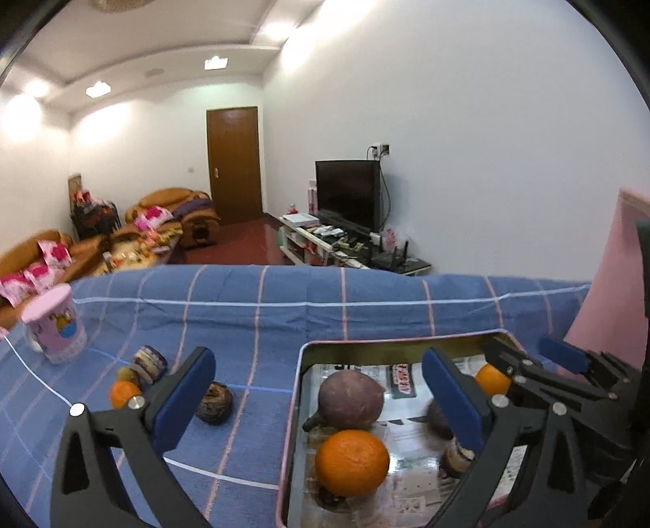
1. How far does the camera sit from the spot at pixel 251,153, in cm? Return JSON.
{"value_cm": 381}
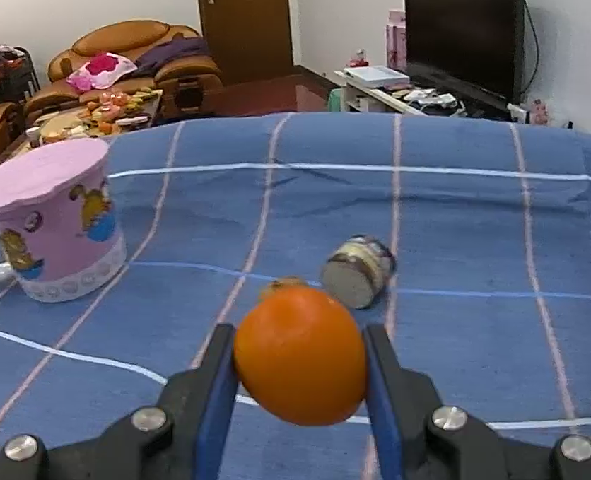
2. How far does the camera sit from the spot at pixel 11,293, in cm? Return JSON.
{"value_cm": 26}
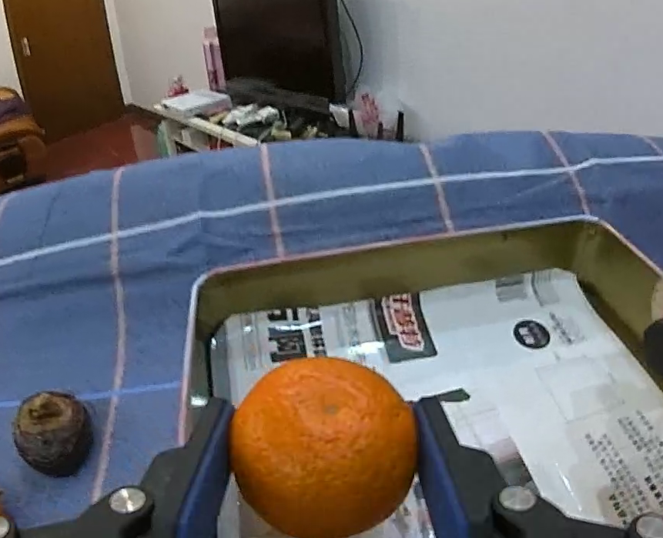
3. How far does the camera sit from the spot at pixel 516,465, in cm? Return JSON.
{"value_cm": 16}
